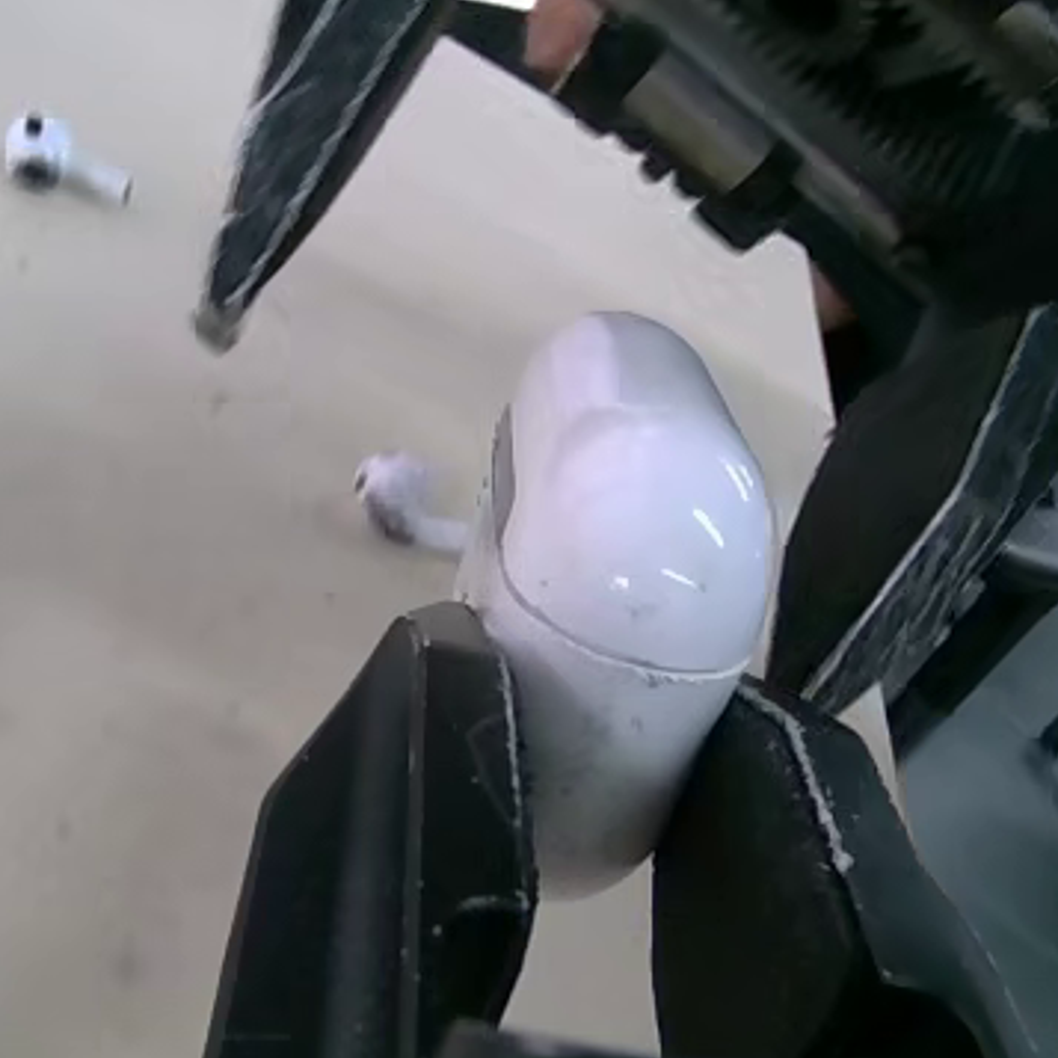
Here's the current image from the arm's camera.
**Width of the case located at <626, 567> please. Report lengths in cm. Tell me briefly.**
2 centimetres or so.

